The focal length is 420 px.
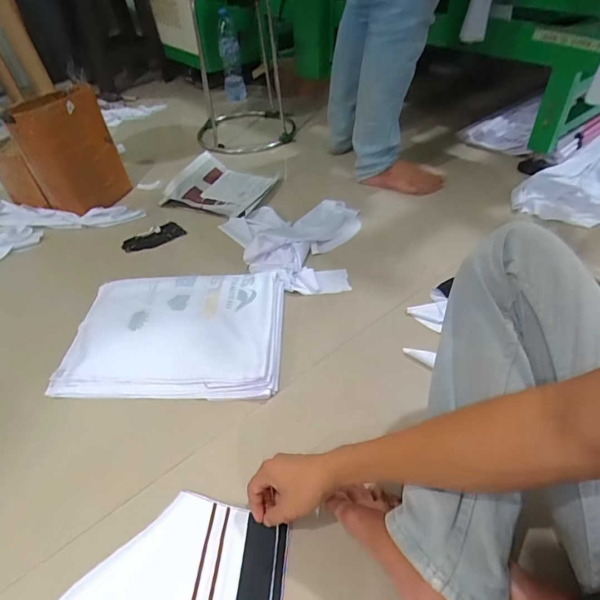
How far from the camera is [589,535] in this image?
1.254 feet

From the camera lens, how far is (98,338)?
785 millimetres

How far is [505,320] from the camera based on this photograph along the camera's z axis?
0.469 m

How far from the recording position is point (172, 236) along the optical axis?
105.8 cm

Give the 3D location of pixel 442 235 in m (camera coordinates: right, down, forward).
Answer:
(0.342, -0.154, 0.995)

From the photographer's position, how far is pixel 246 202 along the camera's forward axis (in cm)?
122.2

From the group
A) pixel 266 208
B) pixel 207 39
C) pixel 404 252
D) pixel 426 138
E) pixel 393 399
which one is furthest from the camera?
pixel 207 39

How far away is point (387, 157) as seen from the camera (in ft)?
3.811

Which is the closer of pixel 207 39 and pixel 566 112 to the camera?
pixel 566 112

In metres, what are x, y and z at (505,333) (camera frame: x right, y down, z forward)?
(0.228, 0.037, 0.461)

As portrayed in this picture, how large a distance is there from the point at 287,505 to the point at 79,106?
1123 mm

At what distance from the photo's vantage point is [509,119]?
1425 millimetres

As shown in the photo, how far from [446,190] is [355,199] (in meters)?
0.264

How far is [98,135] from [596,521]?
1.346 m

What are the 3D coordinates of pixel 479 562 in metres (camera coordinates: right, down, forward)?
(0.174, 0.254, 0.401)

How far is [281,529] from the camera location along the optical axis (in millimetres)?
524

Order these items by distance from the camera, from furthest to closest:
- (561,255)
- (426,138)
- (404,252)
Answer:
(426,138)
(404,252)
(561,255)

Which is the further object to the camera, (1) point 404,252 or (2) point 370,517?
(1) point 404,252

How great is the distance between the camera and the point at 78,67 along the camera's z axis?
221.6 cm

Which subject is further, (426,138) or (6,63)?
(6,63)

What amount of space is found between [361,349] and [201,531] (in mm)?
383

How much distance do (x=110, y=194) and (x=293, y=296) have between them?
779 mm

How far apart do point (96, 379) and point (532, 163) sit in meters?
1.317
